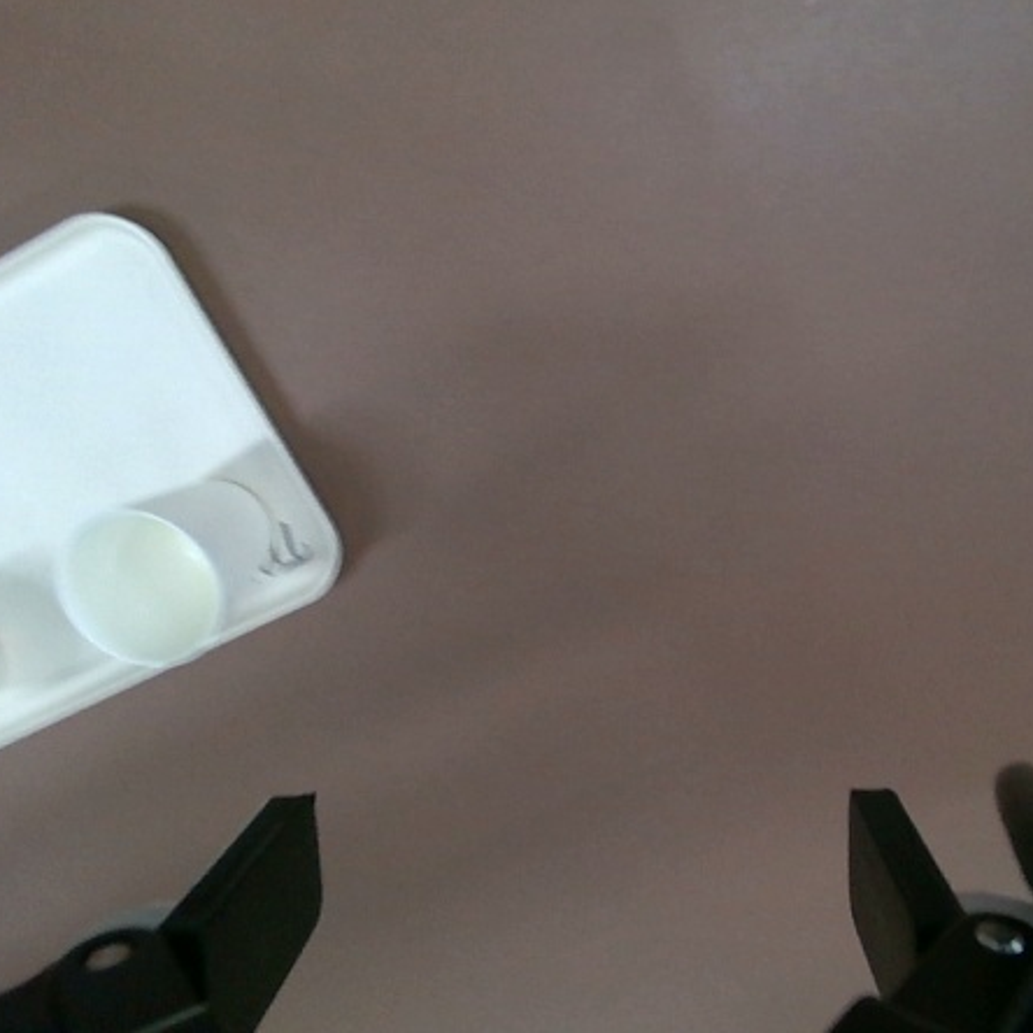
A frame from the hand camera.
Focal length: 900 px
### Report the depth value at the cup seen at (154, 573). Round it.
43 centimeters, roughly.

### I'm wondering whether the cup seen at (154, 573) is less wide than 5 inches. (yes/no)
Yes.

